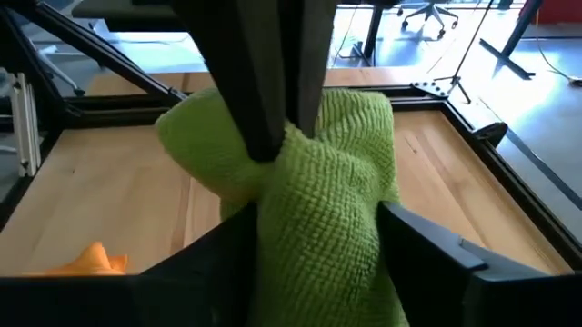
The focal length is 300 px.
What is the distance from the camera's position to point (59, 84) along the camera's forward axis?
0.502 meters

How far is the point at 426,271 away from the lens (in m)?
0.074

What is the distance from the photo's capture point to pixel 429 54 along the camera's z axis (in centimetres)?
282.1

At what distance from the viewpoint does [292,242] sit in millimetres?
83

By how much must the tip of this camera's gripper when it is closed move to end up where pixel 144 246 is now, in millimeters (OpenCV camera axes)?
(-203, 86, 260)

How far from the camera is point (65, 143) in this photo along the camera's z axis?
49.1 cm

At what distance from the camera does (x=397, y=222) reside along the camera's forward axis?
0.089m

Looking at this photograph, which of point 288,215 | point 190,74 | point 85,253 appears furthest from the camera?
point 190,74

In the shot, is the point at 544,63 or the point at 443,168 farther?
the point at 544,63

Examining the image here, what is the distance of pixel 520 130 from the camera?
80.93 inches

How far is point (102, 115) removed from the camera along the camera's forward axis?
0.522 metres

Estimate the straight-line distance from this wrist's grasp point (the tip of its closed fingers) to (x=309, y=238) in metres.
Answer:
0.028

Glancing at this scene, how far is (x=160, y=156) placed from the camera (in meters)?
0.480

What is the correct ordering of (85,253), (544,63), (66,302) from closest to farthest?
(66,302) < (85,253) < (544,63)

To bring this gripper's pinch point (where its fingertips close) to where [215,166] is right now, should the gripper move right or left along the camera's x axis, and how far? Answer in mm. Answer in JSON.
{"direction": "left", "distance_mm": 37}

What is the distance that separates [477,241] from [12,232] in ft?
2.004

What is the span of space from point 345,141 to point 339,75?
2.022 feet

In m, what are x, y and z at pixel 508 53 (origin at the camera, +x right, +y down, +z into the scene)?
(2.057, -1.078, 2.844)

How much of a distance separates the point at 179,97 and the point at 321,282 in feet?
1.618

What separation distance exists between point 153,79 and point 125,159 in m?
0.138

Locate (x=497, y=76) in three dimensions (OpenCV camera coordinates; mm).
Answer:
(1773, -770, 2586)

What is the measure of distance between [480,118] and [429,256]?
0.593 meters

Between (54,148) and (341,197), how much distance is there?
570 mm

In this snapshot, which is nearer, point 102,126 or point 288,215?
point 288,215

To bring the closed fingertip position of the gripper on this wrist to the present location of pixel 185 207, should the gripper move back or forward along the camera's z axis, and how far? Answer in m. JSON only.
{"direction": "forward", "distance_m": 0.306}

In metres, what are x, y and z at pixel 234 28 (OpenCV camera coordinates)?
(-0.014, -0.031, 0.067)

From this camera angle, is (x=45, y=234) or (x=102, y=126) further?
(x=102, y=126)
